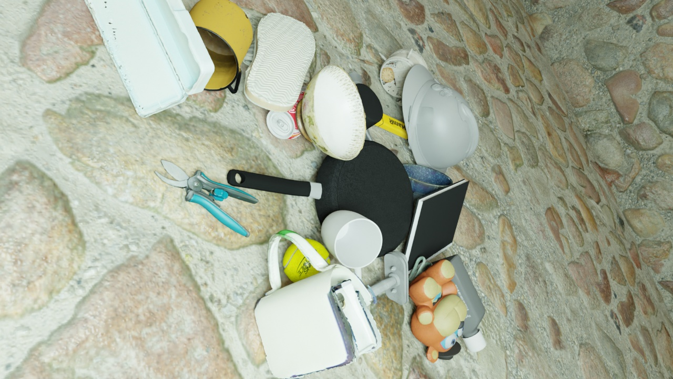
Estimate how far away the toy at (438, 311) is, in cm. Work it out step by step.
Opposite edges: (423, 271), (451, 357)
True size ≈ 15.4 cm
Size in the image = √((451 − 423)² + (357 − 271)²) = 90 px
Focal length ≈ 480 px
Distance = focal length × true size / size in the image = 480 × 15.4 / 90 = 82.1 cm
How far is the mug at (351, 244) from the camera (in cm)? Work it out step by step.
Opposite edges: (325, 218), (377, 256)
True size ≈ 9.5 cm
Size in the image = √((377 − 325)² + (256 − 218)²) = 64 px
Distance = focal length × true size / size in the image = 480 × 9.5 / 64 = 71.2 cm
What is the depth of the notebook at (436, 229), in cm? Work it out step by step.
Opposite edges: (467, 180), (408, 269)
True size ≈ 20.3 cm
Size in the image = √((467 − 408)² + (269 − 180)²) = 107 px
Distance = focal length × true size / size in the image = 480 × 20.3 / 107 = 91.1 cm
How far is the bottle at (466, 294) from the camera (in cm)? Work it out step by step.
Opposite edges: (458, 254), (477, 352)
True size ≈ 18.2 cm
Size in the image = √((477 − 458)² + (352 − 254)²) = 100 px
Distance = focal length × true size / size in the image = 480 × 18.2 / 100 = 87.4 cm
